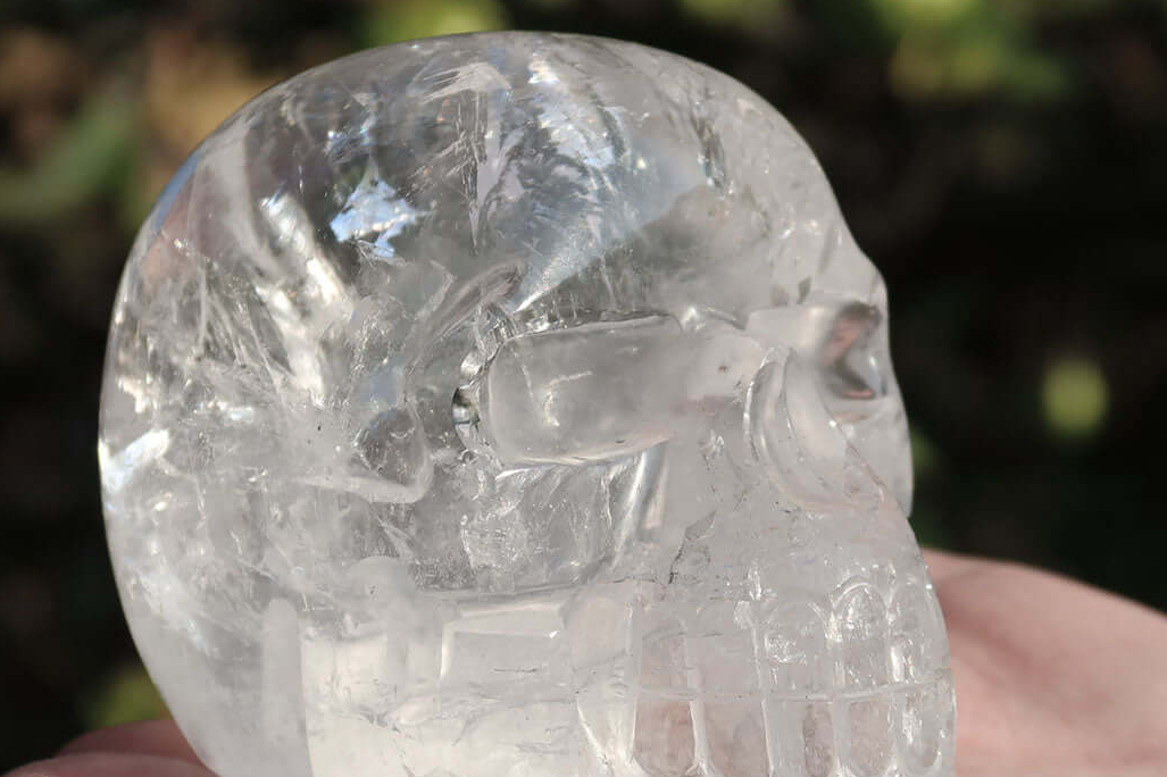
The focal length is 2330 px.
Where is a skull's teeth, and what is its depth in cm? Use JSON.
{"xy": [793, 737], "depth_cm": 23.4}
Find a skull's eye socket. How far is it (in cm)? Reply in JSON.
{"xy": [853, 354], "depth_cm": 27.4}
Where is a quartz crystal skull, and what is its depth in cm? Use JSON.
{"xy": [538, 489], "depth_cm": 25.2}
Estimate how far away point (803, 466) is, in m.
0.245
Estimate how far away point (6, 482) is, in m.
0.348
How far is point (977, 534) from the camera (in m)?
0.351
